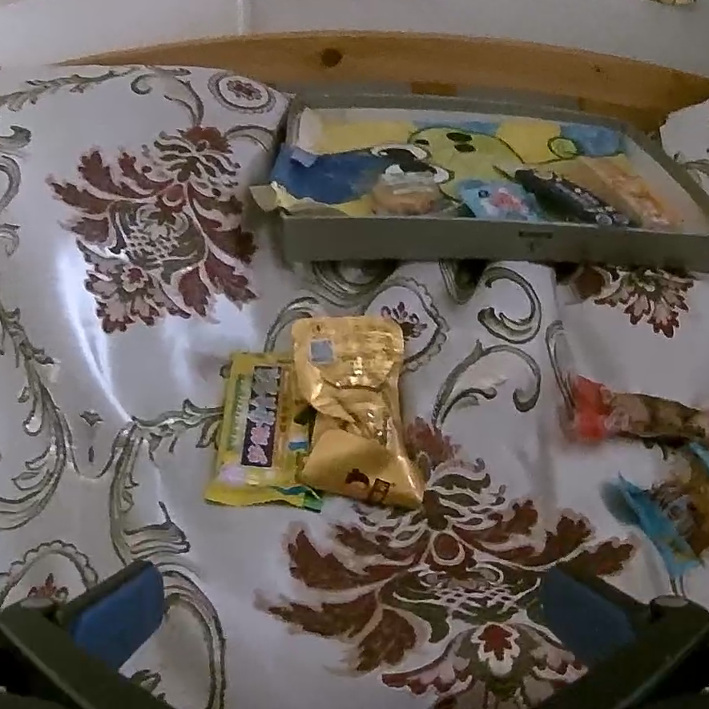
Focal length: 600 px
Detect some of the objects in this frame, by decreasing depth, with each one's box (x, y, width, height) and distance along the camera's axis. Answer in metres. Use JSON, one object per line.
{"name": "blue snack package", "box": [458, 179, 84, 42], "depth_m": 0.416}
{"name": "yellow snack package", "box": [292, 316, 132, 193], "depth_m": 0.316}
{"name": "yellow snack package", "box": [204, 352, 117, 159], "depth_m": 0.310}

